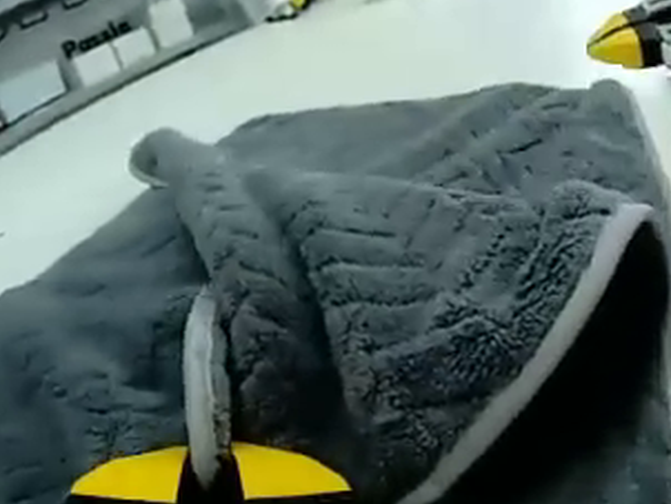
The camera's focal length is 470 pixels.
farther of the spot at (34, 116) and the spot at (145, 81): the spot at (34, 116)
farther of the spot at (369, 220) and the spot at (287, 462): the spot at (369, 220)
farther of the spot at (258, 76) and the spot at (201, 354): the spot at (258, 76)
